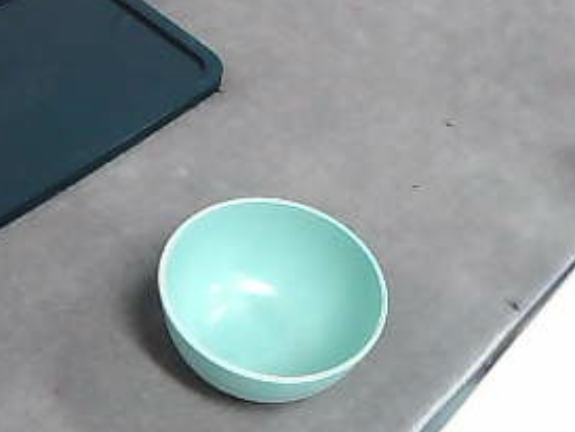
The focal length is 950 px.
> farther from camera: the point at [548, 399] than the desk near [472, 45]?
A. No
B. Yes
A
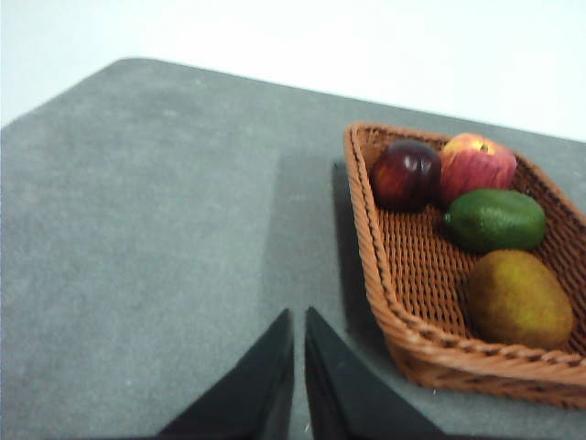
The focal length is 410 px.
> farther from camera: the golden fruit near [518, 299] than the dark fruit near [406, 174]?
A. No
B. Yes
A
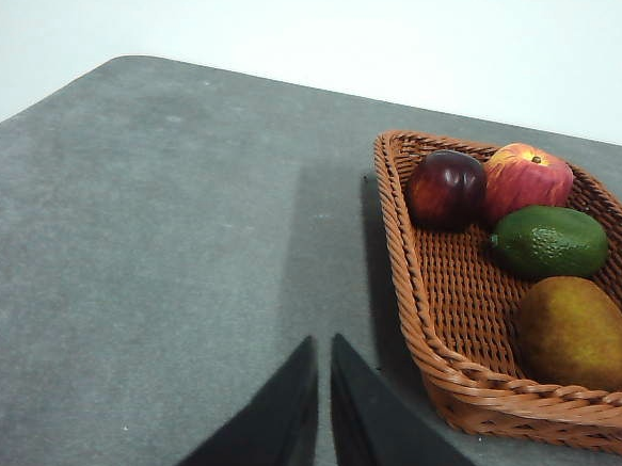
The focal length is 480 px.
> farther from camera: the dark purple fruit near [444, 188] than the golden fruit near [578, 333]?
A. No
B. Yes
B
